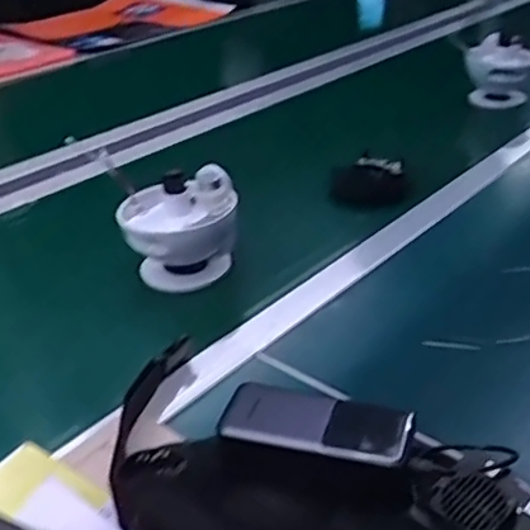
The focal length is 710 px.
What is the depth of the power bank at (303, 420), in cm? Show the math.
Endpoints: (226, 406), (409, 441)
Actual size ≈ 12.5 cm
Size in pixels = √((409 - 226)² + (441 - 406)²) = 186 px
Depth = focal length × actual size / size in pixels = 710 × 12.5 / 186 = 47.7 cm
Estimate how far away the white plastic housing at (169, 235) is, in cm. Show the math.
Endpoints: (177, 170), (177, 292)
Actual size ≈ 12.4 cm
Size in pixels = 292 - 170 = 122 px
Depth = focal length × actual size / size in pixels = 710 × 12.4 / 122 = 72.2 cm
